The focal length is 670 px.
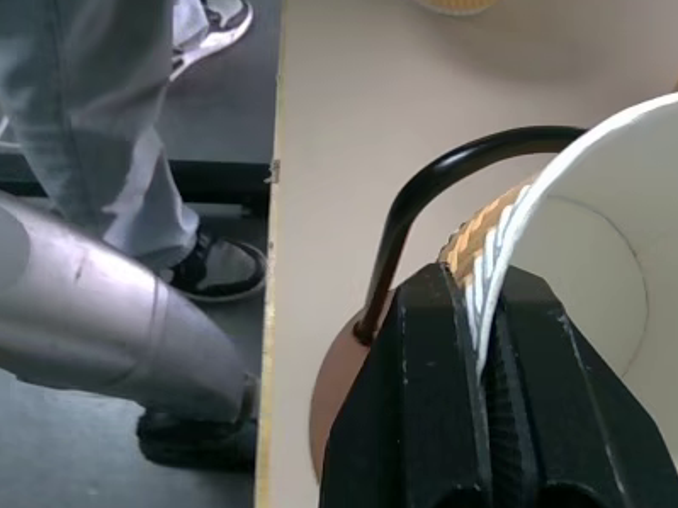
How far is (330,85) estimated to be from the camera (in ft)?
0.985

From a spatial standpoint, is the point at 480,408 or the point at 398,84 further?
the point at 398,84

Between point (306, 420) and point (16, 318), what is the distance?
0.202 metres

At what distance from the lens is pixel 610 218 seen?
0.135 m

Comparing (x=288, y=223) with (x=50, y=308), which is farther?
(x=50, y=308)

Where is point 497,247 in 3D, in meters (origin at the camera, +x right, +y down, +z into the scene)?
(0.019, -0.001, 0.081)

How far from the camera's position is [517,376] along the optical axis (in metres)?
0.070

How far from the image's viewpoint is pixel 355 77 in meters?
0.303

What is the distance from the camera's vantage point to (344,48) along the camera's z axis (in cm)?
30.9

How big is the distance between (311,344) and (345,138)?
3.59 inches

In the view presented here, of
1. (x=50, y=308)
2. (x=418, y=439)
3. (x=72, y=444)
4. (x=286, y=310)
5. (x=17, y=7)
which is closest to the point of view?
(x=418, y=439)

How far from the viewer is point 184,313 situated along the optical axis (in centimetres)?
49.3

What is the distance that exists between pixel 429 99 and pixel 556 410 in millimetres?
251

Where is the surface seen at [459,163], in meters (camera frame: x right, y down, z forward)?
(0.027, -0.020, 0.145)

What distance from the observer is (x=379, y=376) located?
7.3 cm

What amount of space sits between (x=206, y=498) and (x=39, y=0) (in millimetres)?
644

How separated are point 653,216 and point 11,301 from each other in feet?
1.089

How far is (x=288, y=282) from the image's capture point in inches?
10.40

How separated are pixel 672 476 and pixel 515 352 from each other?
1.8cm

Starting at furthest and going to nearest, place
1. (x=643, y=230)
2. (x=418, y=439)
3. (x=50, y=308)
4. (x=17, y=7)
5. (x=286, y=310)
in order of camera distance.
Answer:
1. (x=17, y=7)
2. (x=50, y=308)
3. (x=286, y=310)
4. (x=643, y=230)
5. (x=418, y=439)

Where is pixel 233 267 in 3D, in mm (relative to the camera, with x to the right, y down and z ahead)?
(-155, 19, 1029)

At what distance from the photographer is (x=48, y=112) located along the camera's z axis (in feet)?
2.218

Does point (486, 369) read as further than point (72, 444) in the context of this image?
No
